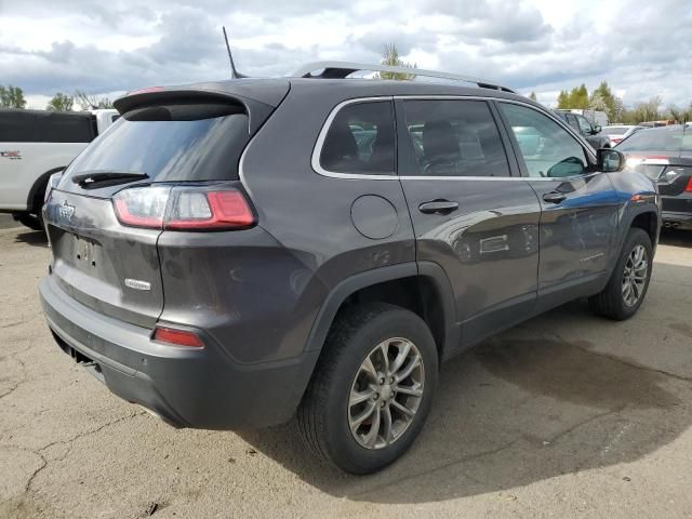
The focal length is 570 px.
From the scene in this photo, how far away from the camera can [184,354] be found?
2.08 metres

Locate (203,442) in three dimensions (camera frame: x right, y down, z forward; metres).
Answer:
(-0.73, 0.95, 2.96)

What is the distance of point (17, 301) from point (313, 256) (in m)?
4.25

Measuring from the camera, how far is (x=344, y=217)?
7.84ft

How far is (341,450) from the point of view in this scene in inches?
98.2

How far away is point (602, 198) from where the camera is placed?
13.4 feet

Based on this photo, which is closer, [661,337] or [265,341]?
[265,341]

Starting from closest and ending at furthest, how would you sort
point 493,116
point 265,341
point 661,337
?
point 265,341 < point 493,116 < point 661,337

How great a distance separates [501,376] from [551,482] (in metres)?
1.15

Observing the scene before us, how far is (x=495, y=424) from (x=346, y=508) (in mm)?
1059

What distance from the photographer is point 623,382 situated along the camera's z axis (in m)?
3.61

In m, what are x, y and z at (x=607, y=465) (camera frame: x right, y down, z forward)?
(1.24, 0.97, 2.72)

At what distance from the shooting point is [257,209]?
7.09 ft

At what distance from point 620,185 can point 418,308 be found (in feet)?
7.60

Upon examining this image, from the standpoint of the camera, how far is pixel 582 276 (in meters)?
3.99

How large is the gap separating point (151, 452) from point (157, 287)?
1.14 metres

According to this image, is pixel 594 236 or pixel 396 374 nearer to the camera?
pixel 396 374

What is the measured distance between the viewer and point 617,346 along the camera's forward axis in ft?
13.8

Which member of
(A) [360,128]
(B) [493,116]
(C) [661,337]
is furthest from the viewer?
(C) [661,337]

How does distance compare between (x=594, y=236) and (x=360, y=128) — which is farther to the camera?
(x=594, y=236)

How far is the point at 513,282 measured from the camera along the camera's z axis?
332cm

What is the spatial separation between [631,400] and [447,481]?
1429 mm

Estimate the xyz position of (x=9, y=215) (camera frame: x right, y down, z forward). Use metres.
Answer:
(-6.83, -0.89, 11.66)
